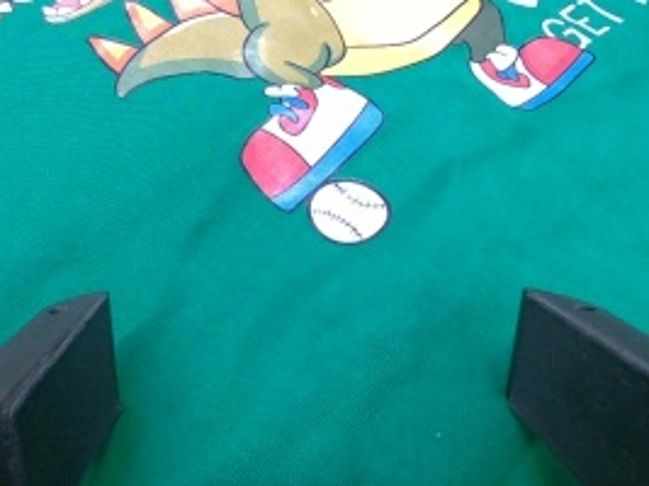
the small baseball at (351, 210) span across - 1.8 cm.
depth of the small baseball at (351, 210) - 12.6 cm.
